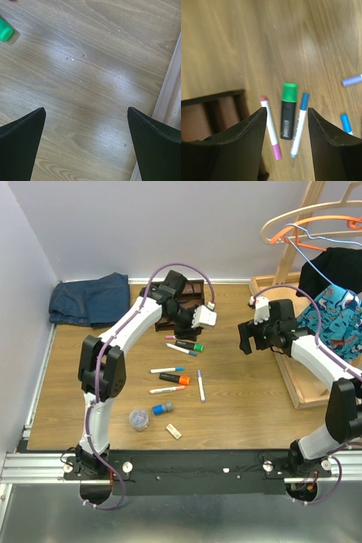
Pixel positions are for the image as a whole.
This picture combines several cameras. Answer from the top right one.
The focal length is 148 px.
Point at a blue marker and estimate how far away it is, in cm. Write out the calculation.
Location: (298, 126)
Endpoints: (293, 157), (306, 93)
Size in pixels = sqrt((306 - 293)^2 + (157 - 93)^2) = 65 px
Real size: about 12.4 cm
Distance = focal length * real size / size in pixels = 148 * 12.4 / 65 = 28.2 cm
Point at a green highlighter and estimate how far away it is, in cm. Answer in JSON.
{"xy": [288, 113], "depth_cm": 26.3}
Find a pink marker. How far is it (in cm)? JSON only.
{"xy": [270, 132], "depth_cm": 28.1}
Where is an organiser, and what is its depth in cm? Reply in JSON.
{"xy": [205, 109], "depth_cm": 22.2}
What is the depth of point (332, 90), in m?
0.260
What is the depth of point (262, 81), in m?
0.283
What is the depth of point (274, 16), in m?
0.267
